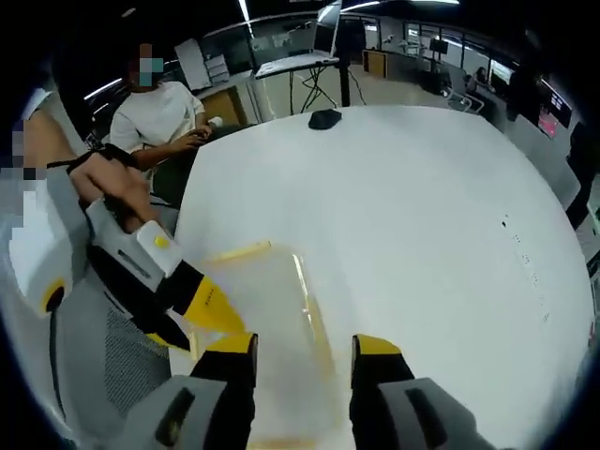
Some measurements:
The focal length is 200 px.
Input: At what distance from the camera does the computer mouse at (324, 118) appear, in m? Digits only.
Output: 0.408
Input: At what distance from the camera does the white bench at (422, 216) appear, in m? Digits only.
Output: 0.257
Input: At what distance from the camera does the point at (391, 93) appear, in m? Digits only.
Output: 2.152
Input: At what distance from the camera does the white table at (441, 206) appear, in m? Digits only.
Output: 0.260
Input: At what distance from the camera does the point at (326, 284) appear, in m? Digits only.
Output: 0.227
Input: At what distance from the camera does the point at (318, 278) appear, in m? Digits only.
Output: 0.233
